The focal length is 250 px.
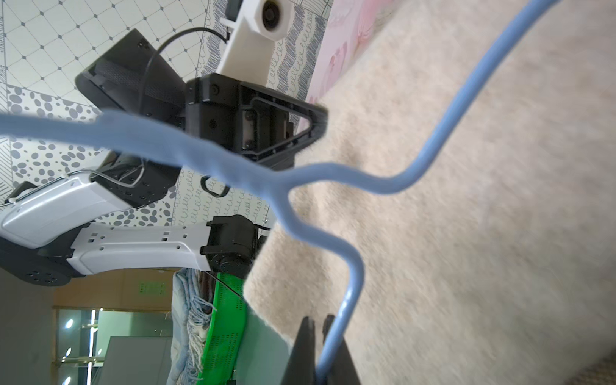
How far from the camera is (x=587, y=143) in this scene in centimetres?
6.9

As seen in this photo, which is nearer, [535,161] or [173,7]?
[535,161]

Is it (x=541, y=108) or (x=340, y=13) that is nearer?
(x=541, y=108)

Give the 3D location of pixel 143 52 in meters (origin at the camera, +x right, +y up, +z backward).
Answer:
(-0.140, 0.111, -0.219)

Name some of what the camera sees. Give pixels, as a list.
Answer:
- hanger [192, 150]

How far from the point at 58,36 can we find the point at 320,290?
71.9 centimetres

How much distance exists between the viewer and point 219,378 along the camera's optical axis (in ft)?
2.467

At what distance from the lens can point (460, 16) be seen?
8.8cm

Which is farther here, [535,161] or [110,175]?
[110,175]

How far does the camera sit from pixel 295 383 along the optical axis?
0.065 m

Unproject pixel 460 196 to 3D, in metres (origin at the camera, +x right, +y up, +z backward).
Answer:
(0.057, -0.001, -0.093)

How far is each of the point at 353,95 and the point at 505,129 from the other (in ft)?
0.250

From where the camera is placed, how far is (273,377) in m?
0.458

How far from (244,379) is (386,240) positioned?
702 millimetres

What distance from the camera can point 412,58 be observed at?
11.1 cm

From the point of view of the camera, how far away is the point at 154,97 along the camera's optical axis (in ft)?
0.754

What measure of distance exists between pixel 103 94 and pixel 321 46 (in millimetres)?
474

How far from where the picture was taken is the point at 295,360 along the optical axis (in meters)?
0.073
